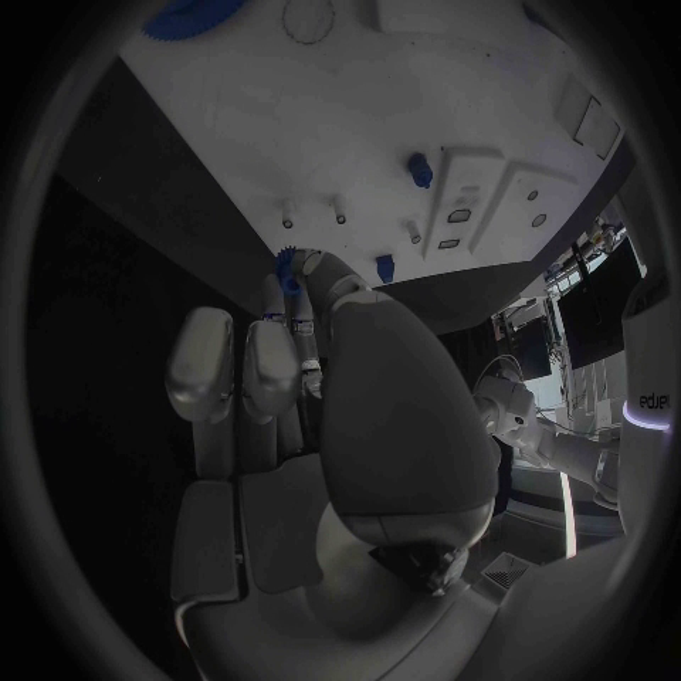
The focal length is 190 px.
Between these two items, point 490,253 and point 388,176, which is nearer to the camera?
point 388,176

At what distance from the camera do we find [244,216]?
0.132 meters

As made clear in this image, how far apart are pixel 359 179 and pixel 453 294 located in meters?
0.290

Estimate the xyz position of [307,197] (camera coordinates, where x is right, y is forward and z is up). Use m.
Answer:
(-0.022, 0.128, 0.086)

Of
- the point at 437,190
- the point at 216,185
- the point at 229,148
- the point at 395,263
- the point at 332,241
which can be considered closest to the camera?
the point at 229,148

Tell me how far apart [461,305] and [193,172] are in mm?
483

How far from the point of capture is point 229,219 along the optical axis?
0.437ft

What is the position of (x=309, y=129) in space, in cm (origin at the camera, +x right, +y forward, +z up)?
(-1.5, 8.5, 9.8)

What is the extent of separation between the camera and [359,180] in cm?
12.1

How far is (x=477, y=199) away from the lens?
4.84 inches

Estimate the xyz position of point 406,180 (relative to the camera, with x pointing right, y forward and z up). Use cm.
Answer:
(5.4, 12.1, 9.7)

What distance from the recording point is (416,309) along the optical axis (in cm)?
37.6

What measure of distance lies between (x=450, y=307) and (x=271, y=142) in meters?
0.419

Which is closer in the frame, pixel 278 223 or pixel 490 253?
pixel 278 223

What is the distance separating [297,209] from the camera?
0.136 m

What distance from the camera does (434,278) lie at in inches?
10.40

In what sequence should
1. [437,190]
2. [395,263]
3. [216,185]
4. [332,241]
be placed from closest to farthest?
[216,185] < [437,190] < [332,241] < [395,263]

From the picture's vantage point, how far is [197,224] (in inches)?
5.04

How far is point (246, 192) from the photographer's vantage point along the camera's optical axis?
0.113 metres

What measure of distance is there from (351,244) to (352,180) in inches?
2.58

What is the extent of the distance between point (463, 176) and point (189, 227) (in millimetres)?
228

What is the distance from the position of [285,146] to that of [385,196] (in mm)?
82
